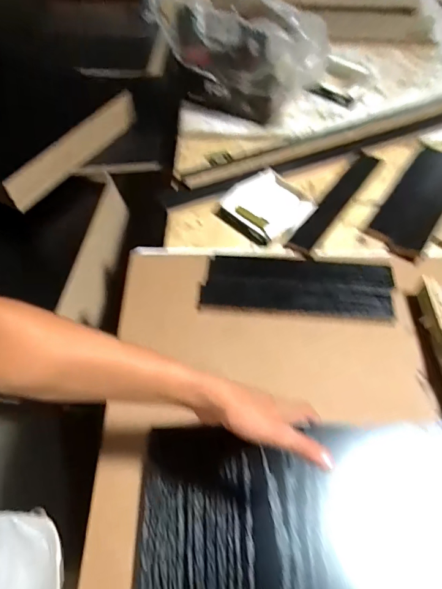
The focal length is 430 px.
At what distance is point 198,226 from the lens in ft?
2.546

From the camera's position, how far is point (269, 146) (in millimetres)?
869

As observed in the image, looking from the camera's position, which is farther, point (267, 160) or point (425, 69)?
point (425, 69)

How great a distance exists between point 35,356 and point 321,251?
0.506 metres

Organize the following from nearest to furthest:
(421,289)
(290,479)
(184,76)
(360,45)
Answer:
(290,479), (421,289), (184,76), (360,45)

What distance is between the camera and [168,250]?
733 millimetres

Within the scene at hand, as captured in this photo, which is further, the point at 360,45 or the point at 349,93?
the point at 360,45

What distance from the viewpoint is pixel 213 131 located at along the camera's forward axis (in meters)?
0.933

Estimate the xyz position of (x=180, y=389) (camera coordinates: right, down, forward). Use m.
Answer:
(-0.038, 0.089, 0.403)

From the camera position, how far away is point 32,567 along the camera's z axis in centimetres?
41.2

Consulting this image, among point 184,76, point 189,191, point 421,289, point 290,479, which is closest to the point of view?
point 290,479

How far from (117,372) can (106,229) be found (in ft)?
2.444

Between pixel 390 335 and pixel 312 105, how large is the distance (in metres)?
0.597

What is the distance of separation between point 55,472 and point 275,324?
3.264 ft

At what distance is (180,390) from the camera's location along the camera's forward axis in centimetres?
40.3

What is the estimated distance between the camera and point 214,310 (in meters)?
0.655

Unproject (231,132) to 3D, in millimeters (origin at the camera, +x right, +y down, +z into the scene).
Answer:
(22, -353, 931)

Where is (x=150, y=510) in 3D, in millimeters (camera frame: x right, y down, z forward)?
(-81, 248, 489)

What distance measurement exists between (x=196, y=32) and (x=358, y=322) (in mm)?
596

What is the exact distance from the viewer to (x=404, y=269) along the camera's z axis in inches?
27.93

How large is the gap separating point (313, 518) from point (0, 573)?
0.315 meters

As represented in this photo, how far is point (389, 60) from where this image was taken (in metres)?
1.180

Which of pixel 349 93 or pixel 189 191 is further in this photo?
pixel 349 93
